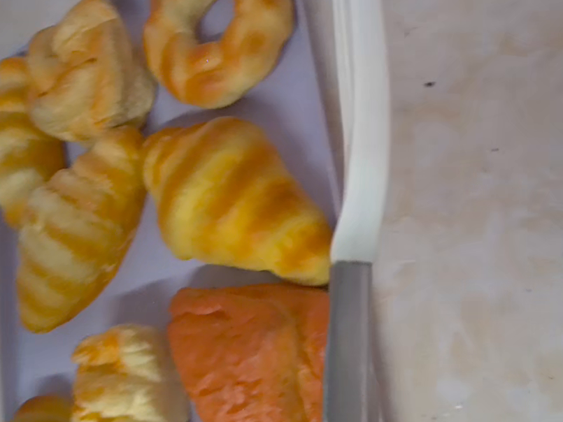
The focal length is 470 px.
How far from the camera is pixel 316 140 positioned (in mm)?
282

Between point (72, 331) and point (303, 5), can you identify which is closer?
point (303, 5)

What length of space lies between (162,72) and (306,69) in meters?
0.09

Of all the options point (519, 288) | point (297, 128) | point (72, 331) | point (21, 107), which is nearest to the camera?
point (519, 288)

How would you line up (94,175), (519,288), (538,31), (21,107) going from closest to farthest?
(519,288)
(538,31)
(94,175)
(21,107)

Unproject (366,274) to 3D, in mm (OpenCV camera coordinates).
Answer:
(16, 11, 84)

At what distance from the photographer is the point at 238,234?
0.821ft

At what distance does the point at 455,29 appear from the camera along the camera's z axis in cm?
26.1

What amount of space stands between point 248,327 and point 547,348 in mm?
143

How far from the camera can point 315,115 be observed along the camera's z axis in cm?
28.5

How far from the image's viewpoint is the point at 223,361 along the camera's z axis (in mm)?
230

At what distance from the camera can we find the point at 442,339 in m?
0.23

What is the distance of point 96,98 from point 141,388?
0.17 meters

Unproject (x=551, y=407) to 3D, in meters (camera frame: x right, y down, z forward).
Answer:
(0.126, 0.085, 0.198)

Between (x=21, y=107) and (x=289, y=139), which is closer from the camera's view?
(x=289, y=139)

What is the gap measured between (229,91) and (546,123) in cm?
17.9

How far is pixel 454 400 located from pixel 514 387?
2.9cm

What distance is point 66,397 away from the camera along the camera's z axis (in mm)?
330

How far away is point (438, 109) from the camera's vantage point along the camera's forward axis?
0.26 meters

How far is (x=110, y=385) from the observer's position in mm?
258

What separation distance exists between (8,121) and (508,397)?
361 millimetres

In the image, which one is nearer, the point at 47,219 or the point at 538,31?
the point at 538,31

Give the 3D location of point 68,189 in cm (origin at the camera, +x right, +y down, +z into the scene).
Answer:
(-12.8, -1.0, 30.9)
